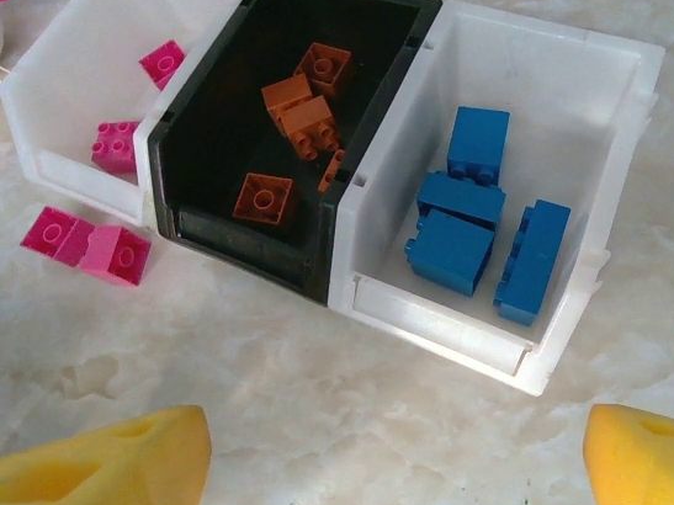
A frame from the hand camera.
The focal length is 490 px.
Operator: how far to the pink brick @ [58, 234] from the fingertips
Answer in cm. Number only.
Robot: 32.5
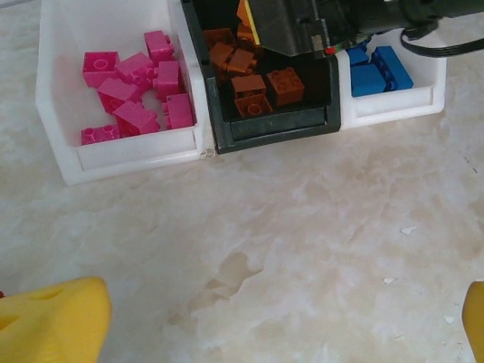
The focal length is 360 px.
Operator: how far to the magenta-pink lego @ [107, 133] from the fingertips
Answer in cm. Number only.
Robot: 27.3
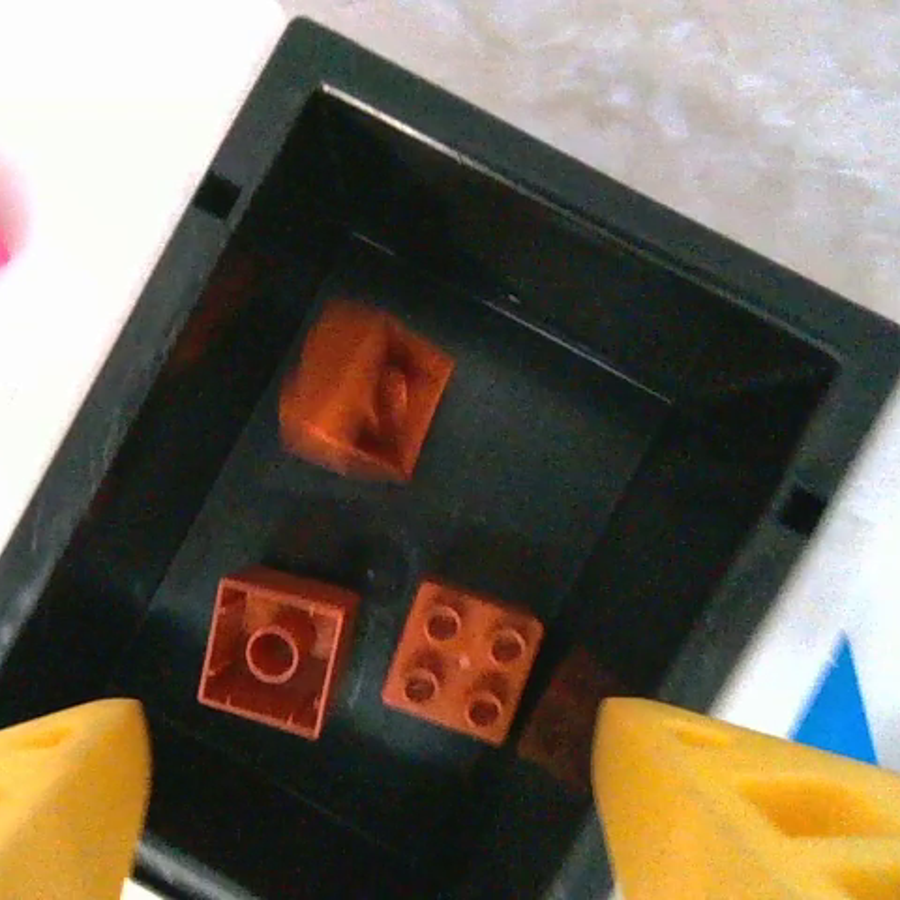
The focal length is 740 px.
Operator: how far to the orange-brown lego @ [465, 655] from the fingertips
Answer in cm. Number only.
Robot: 9.1
